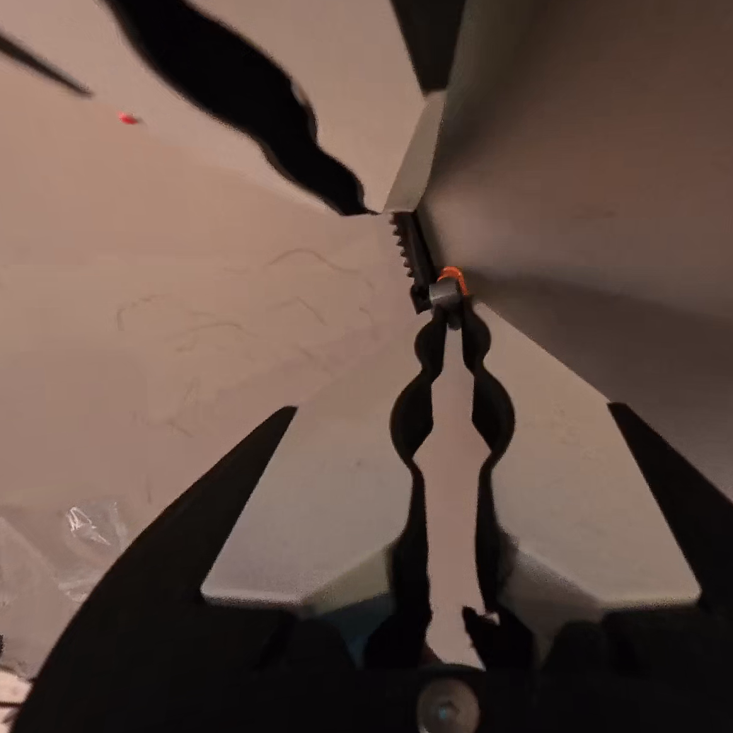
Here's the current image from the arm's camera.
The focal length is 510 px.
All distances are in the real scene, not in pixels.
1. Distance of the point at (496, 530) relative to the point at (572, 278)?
About 100 mm.
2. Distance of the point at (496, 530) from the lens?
About 69 mm.
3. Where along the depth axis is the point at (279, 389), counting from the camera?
About 196 mm.
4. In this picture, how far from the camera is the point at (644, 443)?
About 79 mm.
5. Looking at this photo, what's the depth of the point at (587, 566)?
About 63 mm.
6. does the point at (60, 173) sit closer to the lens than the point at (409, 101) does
No.
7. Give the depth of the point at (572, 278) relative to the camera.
About 144 mm.
